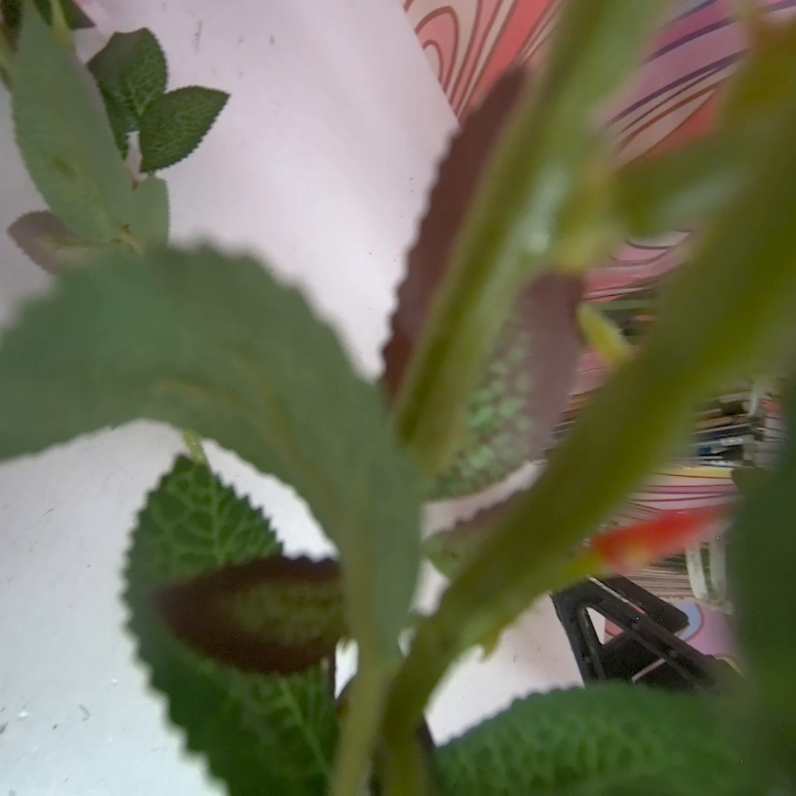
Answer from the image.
[request] Give me the width of the leaf at <177, 120>, please. Give it in cm.
[reply] around 2.2 cm
[request] Okay, and how long is the leaf at <177, 120>, in cm?
[reply] around 3.4 cm
[request] How far away from the viewer does the leaf at <177, 120> sit, in cm?
[reply] around 15.6 cm
